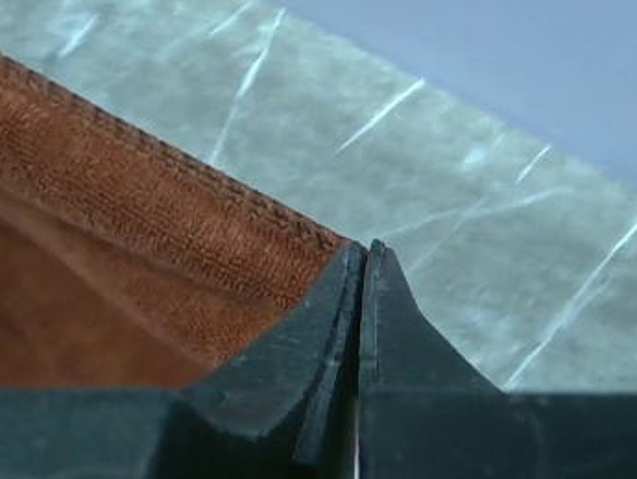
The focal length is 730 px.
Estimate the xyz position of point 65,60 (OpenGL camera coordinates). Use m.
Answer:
(-0.140, 0.100, -0.410)

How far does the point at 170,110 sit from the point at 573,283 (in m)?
0.237

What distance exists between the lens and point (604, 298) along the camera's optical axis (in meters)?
0.375

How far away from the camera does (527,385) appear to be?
364 millimetres

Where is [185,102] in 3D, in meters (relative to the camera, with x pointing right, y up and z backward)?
(-0.073, 0.076, -0.403)

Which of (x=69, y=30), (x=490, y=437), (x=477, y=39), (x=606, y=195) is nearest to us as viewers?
(x=490, y=437)

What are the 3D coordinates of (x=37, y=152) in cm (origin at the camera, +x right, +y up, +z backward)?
(-5.8, 1.8, -15.4)

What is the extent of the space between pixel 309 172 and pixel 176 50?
105 millimetres

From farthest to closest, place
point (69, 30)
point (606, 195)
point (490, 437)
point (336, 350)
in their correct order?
point (69, 30), point (606, 195), point (336, 350), point (490, 437)

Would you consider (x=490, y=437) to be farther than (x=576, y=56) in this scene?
No

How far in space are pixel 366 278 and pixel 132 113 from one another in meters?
0.307

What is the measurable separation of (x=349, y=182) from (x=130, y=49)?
146 mm

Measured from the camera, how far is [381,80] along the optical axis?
0.408 m

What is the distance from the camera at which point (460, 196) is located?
1.278 ft

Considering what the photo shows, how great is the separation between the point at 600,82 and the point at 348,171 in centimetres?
13.9

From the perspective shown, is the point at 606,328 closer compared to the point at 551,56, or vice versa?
the point at 551,56

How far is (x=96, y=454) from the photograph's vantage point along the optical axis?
34 millimetres

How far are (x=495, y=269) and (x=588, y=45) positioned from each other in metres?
0.127

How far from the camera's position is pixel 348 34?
0.409 m

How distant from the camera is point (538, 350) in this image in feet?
1.209

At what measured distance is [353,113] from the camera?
402mm

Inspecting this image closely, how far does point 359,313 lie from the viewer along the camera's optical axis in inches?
4.30

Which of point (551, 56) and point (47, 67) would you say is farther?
point (47, 67)
